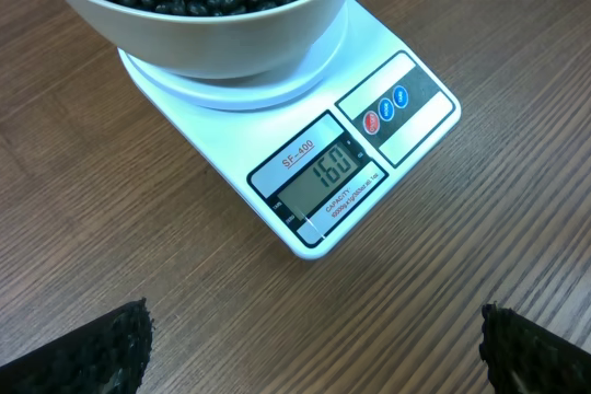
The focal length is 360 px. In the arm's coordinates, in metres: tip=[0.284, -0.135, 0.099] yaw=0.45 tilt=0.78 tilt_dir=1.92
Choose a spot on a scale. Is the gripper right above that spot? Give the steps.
Scale: pixel (334, 164)
Where the gripper would land: (302, 318)
Error right in the image ≈ 0.016 m
Error up in the image ≈ 0.088 m
Image right, in the arm's axes = (cos(yaw), sin(yaw)) = (cos(0.45), sin(0.45)) = (0.900, 0.435)
Image up, in the arm's axes = (-sin(yaw), cos(yaw)) = (-0.435, 0.900)
Move = error right * image right + error up * image up = 0.016 * (0.900, 0.435) + 0.088 * (-0.435, 0.900) = (-0.024, 0.086) m
Target = tip + move = (0.284, -0.135) + (-0.024, 0.086) = (0.260, -0.049) m
Distance to move = sqrt((-0.024)^2 + 0.086^2) = 0.089 m
Lined up (within 0.02 m)? 0.089 >= 0.02, so no
